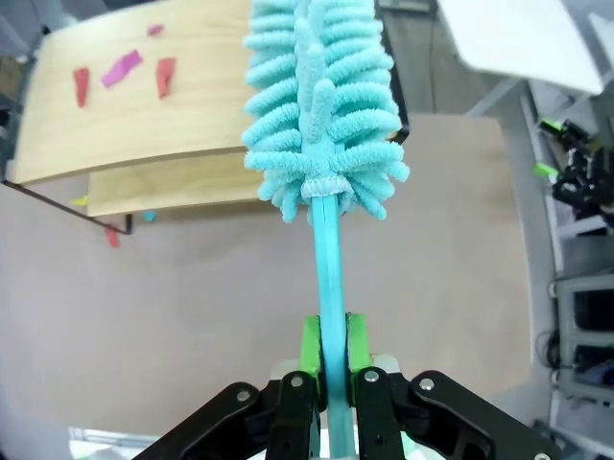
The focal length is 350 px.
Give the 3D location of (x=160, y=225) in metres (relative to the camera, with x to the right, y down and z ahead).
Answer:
(-0.278, -0.019, 0.606)

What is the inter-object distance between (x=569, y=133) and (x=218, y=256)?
655 mm

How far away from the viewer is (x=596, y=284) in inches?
51.26

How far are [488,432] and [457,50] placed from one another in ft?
2.91

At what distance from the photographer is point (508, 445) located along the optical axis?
0.07 metres

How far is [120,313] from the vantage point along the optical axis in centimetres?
57.4

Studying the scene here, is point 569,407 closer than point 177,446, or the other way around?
point 177,446

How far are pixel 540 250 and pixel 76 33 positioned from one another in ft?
6.74

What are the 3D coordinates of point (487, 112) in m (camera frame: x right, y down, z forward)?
(0.976, -0.683, 1.674)

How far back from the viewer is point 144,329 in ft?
1.89

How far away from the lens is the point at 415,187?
65.9 cm

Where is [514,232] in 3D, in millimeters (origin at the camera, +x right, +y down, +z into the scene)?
(440, -8, 667)

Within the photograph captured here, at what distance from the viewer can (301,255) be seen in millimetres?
621

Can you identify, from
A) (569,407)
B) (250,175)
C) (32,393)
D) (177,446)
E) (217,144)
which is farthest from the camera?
(569,407)

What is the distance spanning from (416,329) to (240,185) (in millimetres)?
413

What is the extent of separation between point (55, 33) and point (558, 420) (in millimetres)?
2519

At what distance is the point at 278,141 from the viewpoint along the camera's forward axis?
0.12m

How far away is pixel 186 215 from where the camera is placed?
0.61 meters

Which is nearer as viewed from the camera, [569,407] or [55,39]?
[55,39]

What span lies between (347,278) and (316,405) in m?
0.53

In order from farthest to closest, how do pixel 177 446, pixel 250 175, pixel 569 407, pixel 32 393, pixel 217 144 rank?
pixel 569 407 → pixel 32 393 → pixel 250 175 → pixel 217 144 → pixel 177 446

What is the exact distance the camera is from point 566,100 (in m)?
1.45

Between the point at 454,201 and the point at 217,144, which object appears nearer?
the point at 217,144
